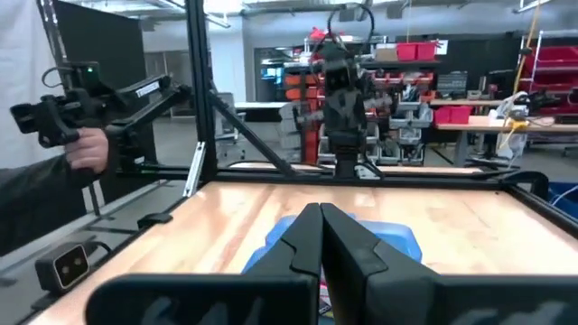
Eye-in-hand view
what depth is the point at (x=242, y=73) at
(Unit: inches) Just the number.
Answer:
185.7
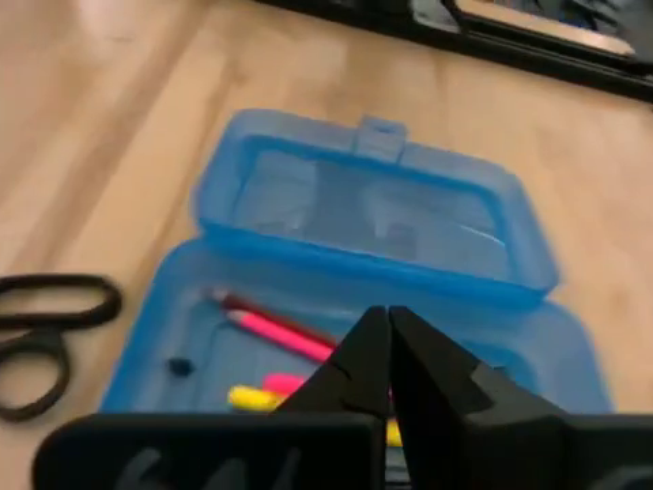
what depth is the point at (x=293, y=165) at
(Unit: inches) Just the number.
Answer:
12.4
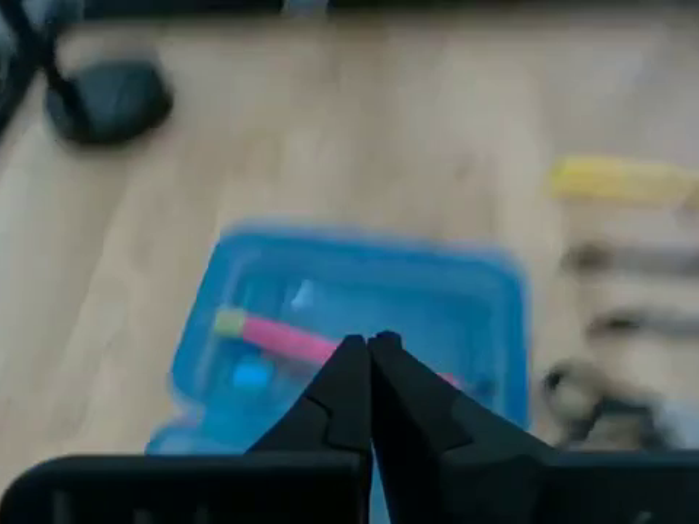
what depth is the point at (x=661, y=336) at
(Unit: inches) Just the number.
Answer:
12.6
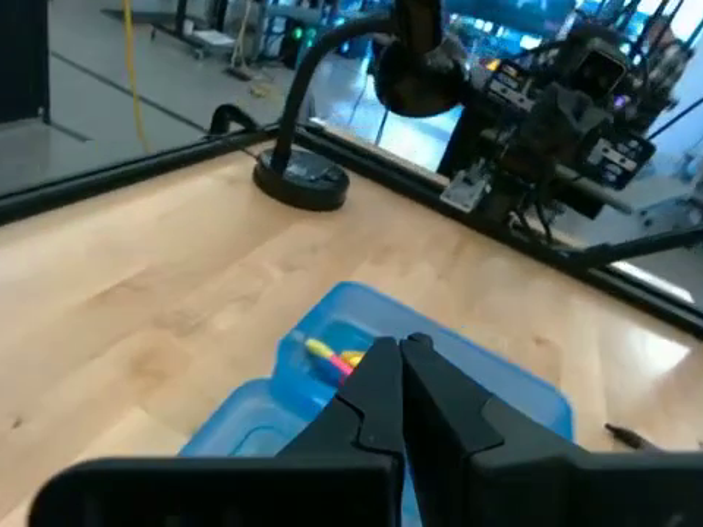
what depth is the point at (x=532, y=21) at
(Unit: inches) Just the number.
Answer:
47.7
